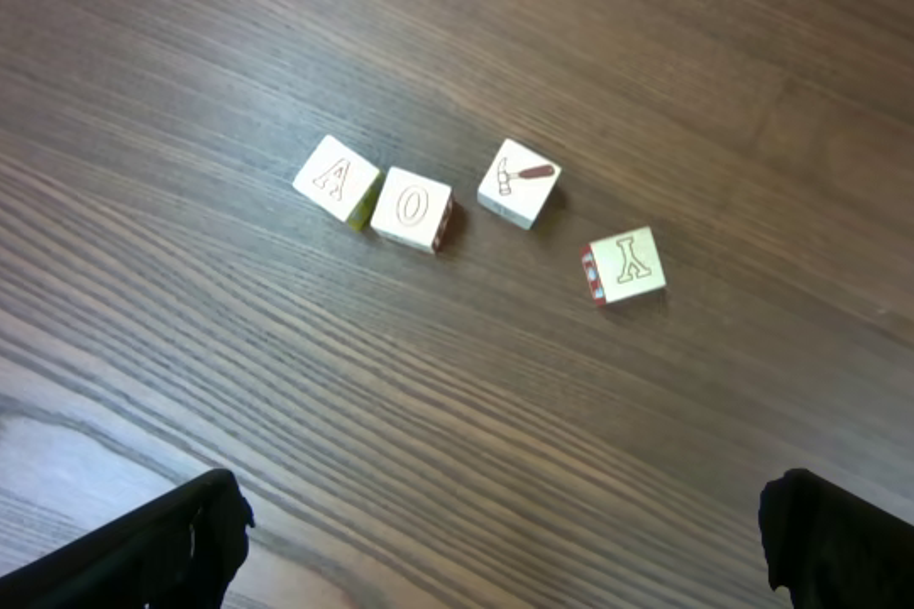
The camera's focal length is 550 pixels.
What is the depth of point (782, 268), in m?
0.29
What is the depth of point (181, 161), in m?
0.28
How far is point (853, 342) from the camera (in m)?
0.29
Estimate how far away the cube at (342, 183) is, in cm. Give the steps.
Physical size ≈ 3.0 cm
Opposite edges: (324, 209), (361, 157)
Apparent size = √((361 − 324)² + (209 − 157)²) = 64 px
Depth = focal length × physical size / apparent size = 550 × 3.0 / 64 = 25.8 cm
